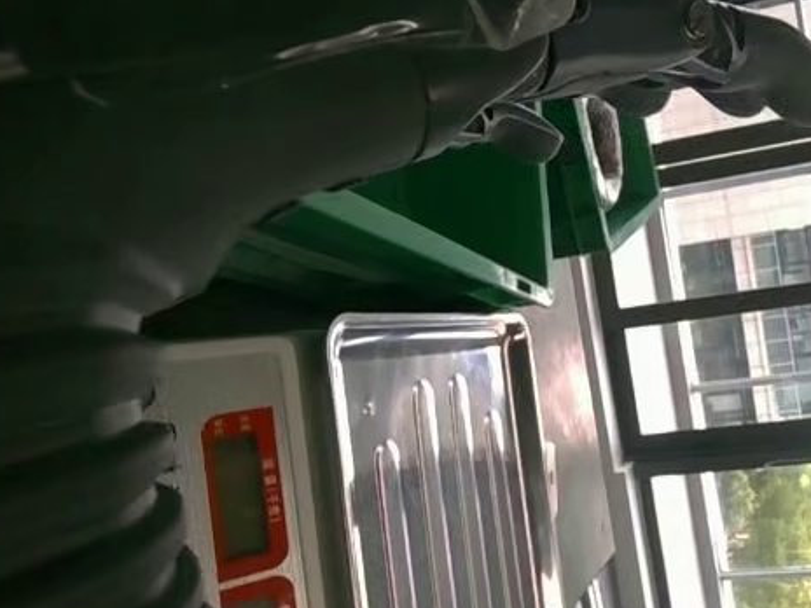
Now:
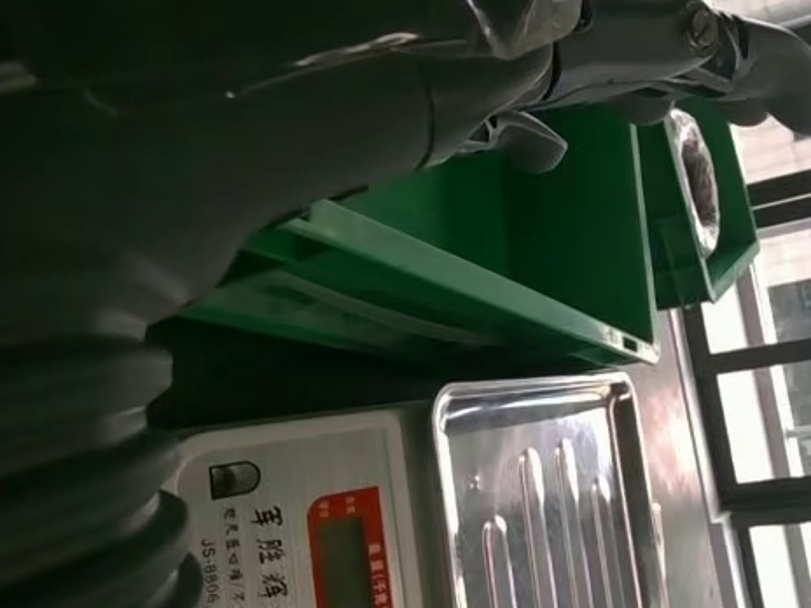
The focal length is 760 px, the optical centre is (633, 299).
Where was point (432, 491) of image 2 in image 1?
[325, 415]
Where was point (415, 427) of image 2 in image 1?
[309, 353]
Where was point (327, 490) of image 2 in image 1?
[222, 408]
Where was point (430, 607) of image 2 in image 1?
[321, 519]
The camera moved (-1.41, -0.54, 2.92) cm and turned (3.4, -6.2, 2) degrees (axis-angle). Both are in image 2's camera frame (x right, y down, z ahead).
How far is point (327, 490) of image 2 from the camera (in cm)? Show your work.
In image 1: (222, 408)
Lens distortion: small
Without the rotation = (222, 408) rotated by (-3.4, 6.2, -2) degrees = (324, 460)
Parallax in y = 460 − 490 = -30 px
Pixels from centre = 460 − 299 = 161 px
Depth = (focal length × move down − pixels from centre × move ahead) ÷ parallax = (760 × (-0.54) − 161 × 2.92) ÷ (-30) = (-410.4 − 470.12) ÷ (-30) = -880.52 ÷ (-30) = 29.4 cm
